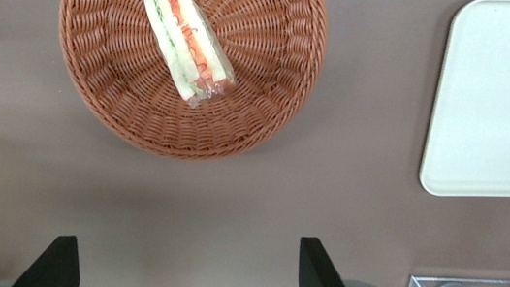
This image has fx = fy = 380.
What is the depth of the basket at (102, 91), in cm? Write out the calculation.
Actual size ≈ 28.7 cm
Opposite edges: (60, 35), (325, 11)
Apparent size = √((325 - 60)² + (35 - 11)²) = 266 px
Depth = focal length × actual size / apparent size = 380 × 28.7 / 266 = 41.0 cm
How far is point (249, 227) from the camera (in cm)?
55.9
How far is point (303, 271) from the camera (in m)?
0.14
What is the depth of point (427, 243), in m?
0.57
